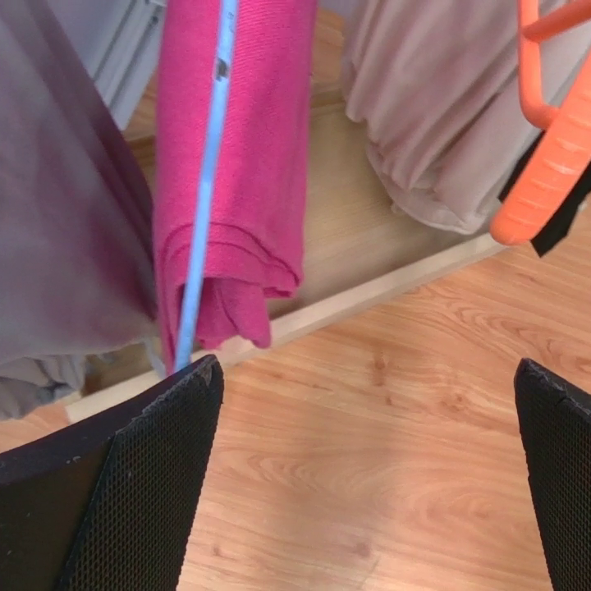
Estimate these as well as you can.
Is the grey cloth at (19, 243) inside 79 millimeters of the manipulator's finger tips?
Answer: nope
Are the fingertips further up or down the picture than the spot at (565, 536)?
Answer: up
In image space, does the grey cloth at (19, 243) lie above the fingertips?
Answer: yep
